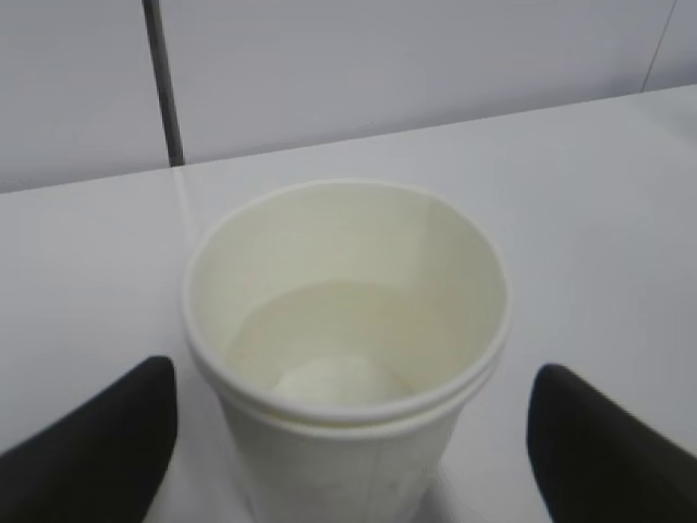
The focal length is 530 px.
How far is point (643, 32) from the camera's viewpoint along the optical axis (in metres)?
0.432

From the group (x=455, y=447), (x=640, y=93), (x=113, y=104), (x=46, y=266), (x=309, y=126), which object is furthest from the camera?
(x=640, y=93)

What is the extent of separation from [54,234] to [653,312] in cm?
27.5

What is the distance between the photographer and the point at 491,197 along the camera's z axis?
30.5 cm

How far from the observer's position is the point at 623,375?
0.675 ft

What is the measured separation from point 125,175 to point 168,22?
8.7 centimetres

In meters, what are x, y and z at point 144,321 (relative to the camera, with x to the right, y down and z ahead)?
(-0.081, 0.031, 0.214)

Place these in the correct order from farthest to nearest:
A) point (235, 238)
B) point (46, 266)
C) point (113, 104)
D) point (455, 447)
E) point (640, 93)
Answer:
1. point (640, 93)
2. point (113, 104)
3. point (46, 266)
4. point (455, 447)
5. point (235, 238)

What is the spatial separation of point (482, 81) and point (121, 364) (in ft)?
1.006

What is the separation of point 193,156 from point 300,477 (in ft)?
0.812

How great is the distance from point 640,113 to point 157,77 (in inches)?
13.84

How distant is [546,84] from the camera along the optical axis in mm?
419

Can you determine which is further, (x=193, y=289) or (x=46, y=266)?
(x=46, y=266)

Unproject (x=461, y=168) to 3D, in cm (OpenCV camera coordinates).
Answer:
(7.0, -4.7, 33.1)

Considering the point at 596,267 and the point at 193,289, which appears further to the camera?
the point at 596,267

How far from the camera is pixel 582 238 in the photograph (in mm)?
277

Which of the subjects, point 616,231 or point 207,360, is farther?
point 616,231

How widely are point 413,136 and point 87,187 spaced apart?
202 mm

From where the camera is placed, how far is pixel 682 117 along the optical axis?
1.359 feet

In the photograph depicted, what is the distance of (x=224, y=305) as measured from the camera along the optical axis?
0.130m

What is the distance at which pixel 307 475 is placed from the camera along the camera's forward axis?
106 millimetres

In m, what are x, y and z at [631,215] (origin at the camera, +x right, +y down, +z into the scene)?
(0.156, -0.016, 0.298)

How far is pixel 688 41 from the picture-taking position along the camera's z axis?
1.515 feet
